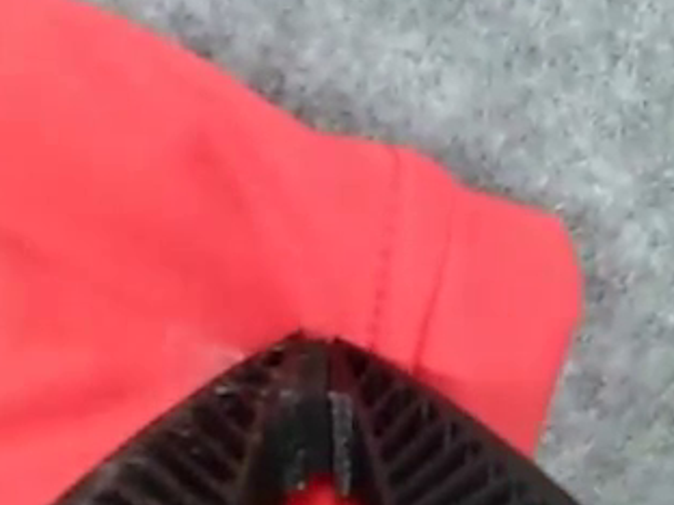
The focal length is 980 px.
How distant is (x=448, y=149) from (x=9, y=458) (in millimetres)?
69

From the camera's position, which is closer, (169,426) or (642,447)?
(169,426)

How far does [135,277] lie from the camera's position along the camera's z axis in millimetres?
126

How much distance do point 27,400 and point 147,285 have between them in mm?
20

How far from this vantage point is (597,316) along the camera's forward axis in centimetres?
13.9

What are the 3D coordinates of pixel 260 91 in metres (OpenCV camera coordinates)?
(-0.010, -0.021, 0.127)

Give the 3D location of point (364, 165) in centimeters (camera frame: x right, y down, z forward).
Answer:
(0.3, -1.1, 12.6)

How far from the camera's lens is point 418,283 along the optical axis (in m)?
0.129

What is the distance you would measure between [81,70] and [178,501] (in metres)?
0.053

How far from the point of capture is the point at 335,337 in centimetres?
13.0

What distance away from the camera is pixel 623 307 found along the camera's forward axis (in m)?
0.140

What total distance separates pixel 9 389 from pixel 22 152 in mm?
29

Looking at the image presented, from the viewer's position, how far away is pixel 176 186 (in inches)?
4.85

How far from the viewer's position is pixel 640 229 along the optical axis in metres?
0.138

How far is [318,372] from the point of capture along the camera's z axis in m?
0.125

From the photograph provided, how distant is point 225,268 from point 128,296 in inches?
0.50

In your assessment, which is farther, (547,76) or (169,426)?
(547,76)

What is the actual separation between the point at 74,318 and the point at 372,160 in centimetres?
4.3

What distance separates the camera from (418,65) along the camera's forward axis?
13.0 cm

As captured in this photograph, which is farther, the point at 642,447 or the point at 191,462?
the point at 642,447

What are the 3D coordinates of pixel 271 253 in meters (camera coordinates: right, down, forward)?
(-0.008, 0.000, 0.126)
